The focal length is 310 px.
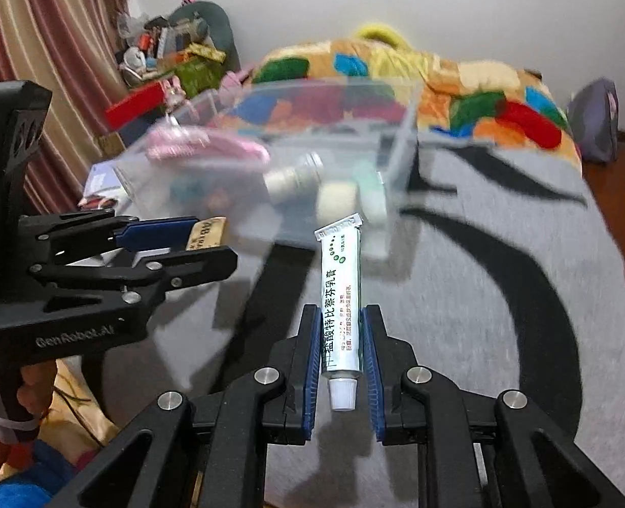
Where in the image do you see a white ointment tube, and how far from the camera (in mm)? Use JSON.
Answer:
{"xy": [340, 303], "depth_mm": 120}

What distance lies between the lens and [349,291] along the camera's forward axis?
0.403ft

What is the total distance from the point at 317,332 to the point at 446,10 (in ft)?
5.68

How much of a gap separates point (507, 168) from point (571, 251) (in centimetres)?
11.2

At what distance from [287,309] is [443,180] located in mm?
171

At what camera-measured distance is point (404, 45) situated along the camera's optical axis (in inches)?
52.45

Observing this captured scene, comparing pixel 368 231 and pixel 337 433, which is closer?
pixel 337 433

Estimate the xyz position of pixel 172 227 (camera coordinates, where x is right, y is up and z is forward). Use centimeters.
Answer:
(-8.8, 1.6, 18.3)

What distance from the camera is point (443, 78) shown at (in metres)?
0.67

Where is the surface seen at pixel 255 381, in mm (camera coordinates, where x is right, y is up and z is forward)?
(-15, -34, 77)

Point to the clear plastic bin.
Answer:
(292, 166)

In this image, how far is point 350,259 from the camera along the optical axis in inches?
5.16

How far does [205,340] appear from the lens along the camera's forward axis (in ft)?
0.62

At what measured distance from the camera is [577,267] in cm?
15.7

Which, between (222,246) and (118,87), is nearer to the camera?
(222,246)

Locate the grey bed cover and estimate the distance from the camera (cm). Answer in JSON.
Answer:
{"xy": [496, 308], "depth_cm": 16.0}

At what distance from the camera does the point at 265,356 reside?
0.17 m

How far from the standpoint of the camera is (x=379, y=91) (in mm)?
261

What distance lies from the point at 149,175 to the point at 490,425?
0.27 metres

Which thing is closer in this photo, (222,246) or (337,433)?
(337,433)
